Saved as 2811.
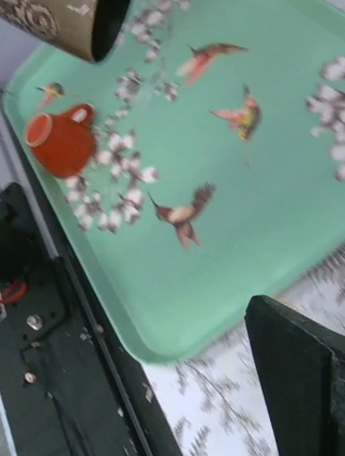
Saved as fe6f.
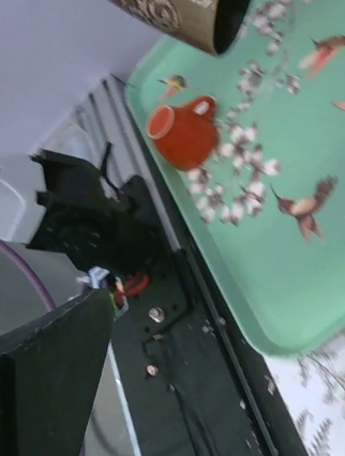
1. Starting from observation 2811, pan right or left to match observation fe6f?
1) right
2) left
2)
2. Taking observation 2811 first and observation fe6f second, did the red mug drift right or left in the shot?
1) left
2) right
2)
